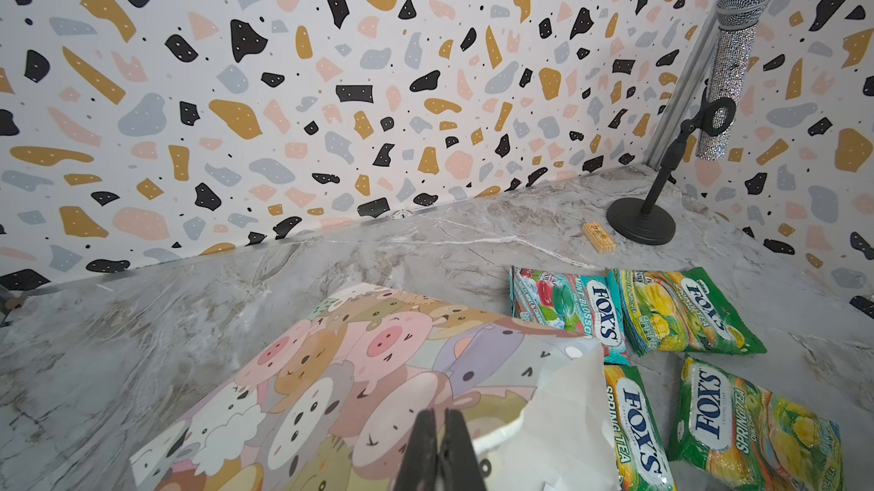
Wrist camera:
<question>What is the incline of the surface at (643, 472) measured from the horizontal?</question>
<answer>around 15 deg</answer>
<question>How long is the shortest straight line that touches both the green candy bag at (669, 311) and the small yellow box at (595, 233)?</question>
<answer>around 74 mm</answer>
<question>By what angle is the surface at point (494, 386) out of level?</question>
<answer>around 46 deg</answer>
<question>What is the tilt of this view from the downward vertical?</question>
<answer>around 47 deg</answer>
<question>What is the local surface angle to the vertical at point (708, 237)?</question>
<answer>around 90 deg</answer>
